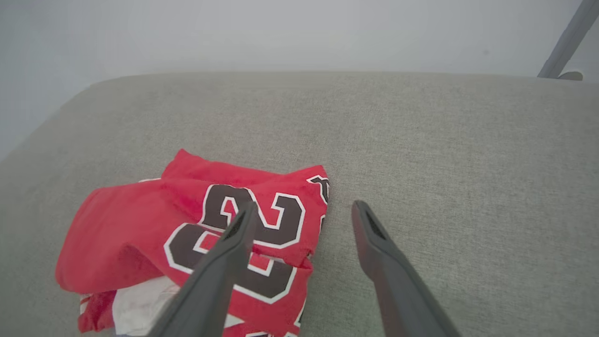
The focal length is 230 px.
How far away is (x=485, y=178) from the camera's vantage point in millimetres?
208

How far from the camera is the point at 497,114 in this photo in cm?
25.5

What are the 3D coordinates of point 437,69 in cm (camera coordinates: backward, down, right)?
(-46.0, -19.4, 27.9)

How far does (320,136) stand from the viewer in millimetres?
266

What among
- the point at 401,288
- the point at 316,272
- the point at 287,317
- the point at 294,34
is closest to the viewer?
the point at 401,288

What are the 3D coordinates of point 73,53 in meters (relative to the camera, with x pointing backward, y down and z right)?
(-0.682, -0.345, -0.691)

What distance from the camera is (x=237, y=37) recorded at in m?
0.519

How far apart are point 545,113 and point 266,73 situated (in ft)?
1.224

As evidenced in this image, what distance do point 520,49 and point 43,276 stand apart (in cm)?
77.8

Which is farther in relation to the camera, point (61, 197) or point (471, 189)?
point (61, 197)

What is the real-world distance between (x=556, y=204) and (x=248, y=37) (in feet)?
1.843

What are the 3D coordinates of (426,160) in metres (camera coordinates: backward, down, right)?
(-0.227, -0.005, 0.125)

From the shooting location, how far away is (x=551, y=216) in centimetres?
18.0

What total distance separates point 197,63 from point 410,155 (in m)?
0.586

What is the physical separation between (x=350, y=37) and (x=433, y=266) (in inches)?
17.26

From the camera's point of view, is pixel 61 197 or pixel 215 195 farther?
pixel 61 197

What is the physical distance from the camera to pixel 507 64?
1.388ft

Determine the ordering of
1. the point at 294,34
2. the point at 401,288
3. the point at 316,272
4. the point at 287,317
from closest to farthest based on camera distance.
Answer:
the point at 401,288 → the point at 287,317 → the point at 316,272 → the point at 294,34

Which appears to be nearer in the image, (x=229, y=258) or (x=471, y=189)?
(x=229, y=258)

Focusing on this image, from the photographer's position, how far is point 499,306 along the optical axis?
152 mm

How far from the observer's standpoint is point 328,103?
0.304 metres

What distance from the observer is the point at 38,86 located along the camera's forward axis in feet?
2.350

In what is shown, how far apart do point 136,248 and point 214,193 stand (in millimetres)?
63
